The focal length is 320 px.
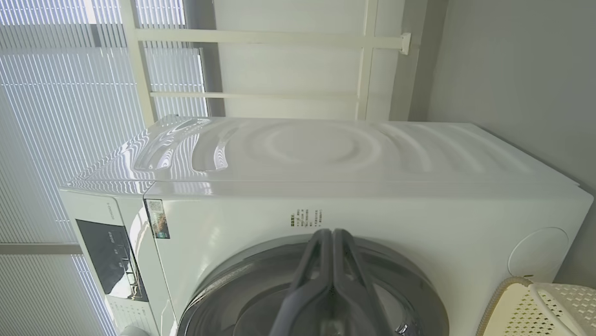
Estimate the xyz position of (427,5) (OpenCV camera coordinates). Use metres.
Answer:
(0.425, -0.530, 1.086)

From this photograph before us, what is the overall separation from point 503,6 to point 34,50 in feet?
5.729

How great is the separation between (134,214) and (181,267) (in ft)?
0.350

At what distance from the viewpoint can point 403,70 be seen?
4.155 feet

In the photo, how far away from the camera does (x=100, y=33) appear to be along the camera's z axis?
143.5cm

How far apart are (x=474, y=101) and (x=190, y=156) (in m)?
0.771

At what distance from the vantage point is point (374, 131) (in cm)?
79.5

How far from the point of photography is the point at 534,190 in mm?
488

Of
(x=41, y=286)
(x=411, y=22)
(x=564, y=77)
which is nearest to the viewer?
(x=564, y=77)

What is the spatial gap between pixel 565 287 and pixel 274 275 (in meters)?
0.464

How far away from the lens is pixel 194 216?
0.470m

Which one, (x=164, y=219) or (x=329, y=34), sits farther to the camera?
(x=329, y=34)

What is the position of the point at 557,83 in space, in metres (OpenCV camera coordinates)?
(0.498, -0.164, 0.591)

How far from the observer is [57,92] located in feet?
4.942

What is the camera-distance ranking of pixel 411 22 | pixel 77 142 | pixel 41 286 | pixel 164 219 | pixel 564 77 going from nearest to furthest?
1. pixel 164 219
2. pixel 564 77
3. pixel 411 22
4. pixel 77 142
5. pixel 41 286

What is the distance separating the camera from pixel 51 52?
1.464 m

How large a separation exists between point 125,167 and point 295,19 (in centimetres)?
95.7

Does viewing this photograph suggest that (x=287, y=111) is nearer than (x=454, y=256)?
No

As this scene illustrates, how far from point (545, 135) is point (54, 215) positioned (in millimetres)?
2136

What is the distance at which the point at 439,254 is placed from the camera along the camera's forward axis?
1.616 ft

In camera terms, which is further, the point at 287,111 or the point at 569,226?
the point at 287,111

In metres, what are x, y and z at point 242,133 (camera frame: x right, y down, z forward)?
(-0.124, -0.073, 0.736)

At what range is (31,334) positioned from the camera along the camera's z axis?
1.992 meters
